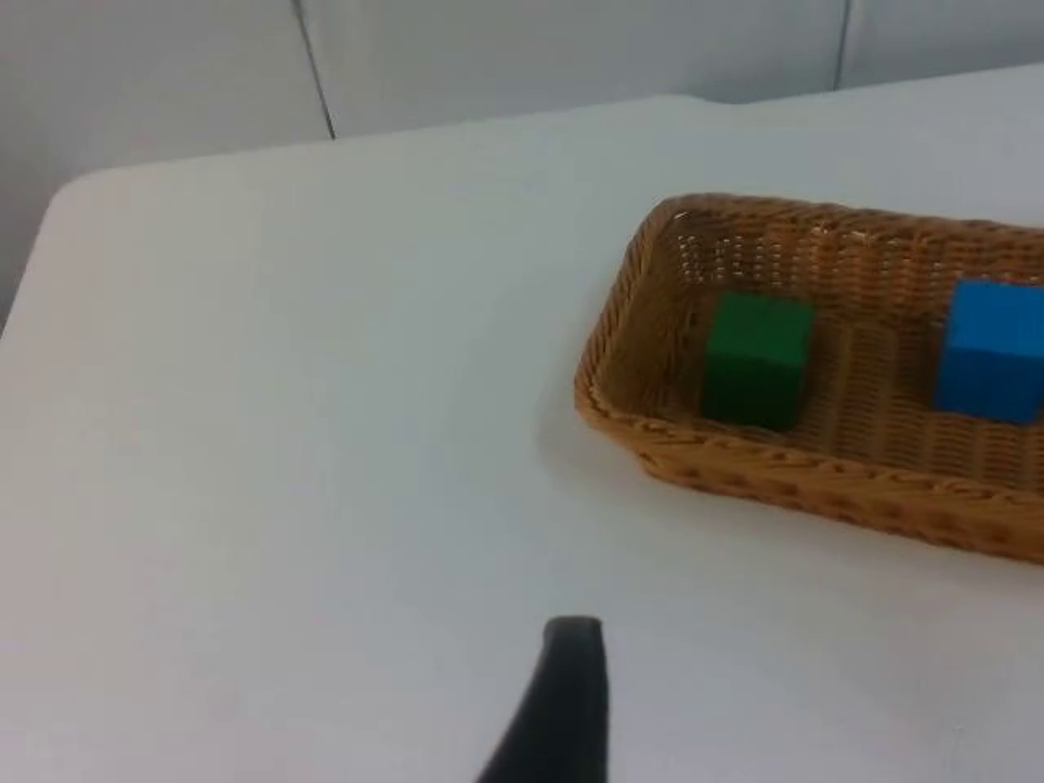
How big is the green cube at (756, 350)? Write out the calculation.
Actual size ≈ 6.7 cm
Edge pixels: (745, 425), (765, 298)
Apparent size = √((765 − 745)² + (425 − 298)²) = 129 px
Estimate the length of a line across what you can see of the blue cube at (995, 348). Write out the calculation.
Actual size ≈ 6.7 cm
Edge pixels: (986, 417), (1005, 284)
Apparent size = √((1005 − 986)² + (417 − 284)²) = 134 px
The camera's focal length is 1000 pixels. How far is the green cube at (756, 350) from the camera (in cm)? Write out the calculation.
Distance = focal length × actual size ÷ apparent size = 1000 × 6.7 ÷ 129 = 51.9 cm
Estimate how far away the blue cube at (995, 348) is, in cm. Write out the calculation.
Distance = focal length × actual size ÷ apparent size = 1000 × 6.7 ÷ 134 = 50.0 cm
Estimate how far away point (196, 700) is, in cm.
46.0
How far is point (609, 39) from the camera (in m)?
0.740
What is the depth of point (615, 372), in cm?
50.5
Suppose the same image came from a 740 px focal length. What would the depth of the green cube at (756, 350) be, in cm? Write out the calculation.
Distance = focal length × actual size ÷ apparent size = 740 × 6.7 ÷ 129 = 38.4 cm
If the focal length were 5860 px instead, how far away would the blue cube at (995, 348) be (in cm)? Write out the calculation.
Distance = focal length × actual size ÷ apparent size = 5860 × 6.7 ÷ 134 = 293.0 cm
